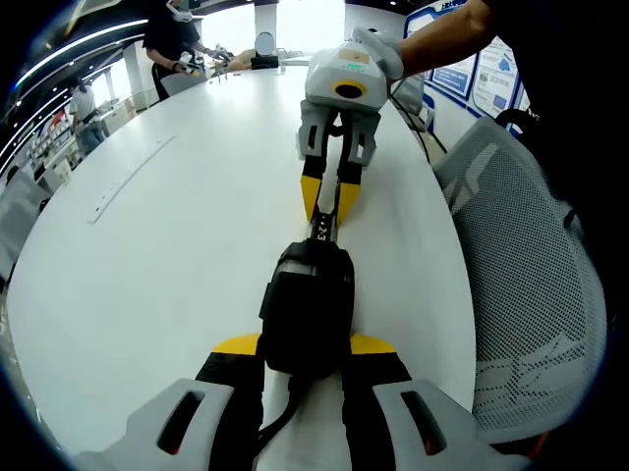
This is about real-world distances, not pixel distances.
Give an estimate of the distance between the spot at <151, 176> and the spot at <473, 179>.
60.2cm
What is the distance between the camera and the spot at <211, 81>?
97.3cm
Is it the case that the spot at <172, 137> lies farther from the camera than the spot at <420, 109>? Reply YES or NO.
NO
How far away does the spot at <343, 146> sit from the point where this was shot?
21.3cm
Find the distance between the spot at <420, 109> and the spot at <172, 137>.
222.9cm
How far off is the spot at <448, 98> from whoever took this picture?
176.1cm
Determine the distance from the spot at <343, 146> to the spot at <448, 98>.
289.3cm
